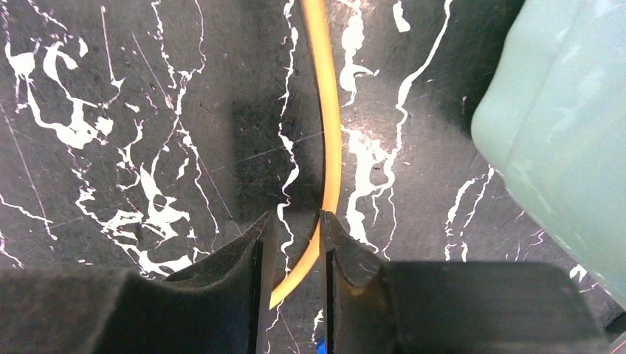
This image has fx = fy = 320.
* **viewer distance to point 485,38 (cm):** 13.0
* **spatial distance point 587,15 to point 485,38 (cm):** 4.6
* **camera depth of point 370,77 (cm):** 13.4
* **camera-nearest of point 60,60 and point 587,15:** point 587,15
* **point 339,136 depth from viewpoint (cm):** 14.1
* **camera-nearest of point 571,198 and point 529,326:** point 529,326
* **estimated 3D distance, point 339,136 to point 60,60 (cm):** 11.4
